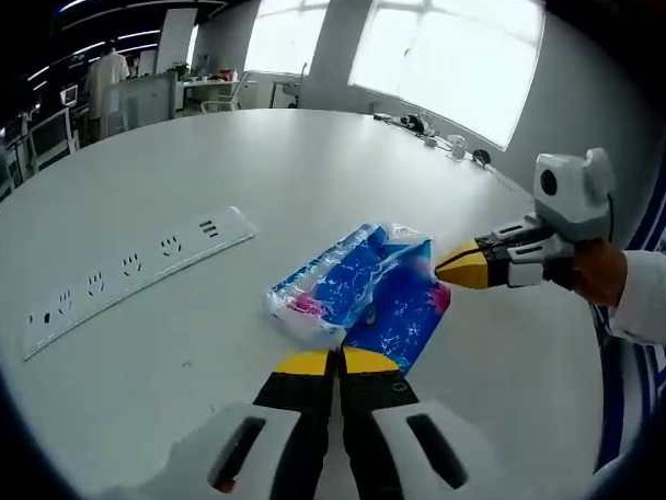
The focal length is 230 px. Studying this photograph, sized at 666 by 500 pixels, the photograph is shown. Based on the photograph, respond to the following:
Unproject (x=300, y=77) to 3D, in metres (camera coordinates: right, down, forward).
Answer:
(-0.423, -2.198, 2.328)

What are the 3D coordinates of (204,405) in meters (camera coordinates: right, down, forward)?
(-0.072, 0.087, 0.093)

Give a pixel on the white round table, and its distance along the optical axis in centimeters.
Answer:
(198, 171), 27.3 centimeters

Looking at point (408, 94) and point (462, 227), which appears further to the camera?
point (408, 94)

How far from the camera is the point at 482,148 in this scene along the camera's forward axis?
60.06 inches

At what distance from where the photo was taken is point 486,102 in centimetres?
132.7

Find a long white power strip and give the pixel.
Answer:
(134,273)

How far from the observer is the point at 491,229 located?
1.191 feet

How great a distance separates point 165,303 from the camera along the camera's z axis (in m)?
0.131

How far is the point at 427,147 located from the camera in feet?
2.707

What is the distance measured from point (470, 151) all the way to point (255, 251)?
2.079 meters

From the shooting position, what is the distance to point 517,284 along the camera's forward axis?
148mm

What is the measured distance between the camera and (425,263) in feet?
0.620

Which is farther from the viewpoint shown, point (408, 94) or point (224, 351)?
point (408, 94)

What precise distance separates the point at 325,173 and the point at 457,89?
2017 mm

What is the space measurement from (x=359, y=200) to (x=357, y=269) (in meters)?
0.162

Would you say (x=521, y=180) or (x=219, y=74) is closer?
(x=521, y=180)

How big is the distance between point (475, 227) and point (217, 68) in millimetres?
5526

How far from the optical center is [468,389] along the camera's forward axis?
131 mm
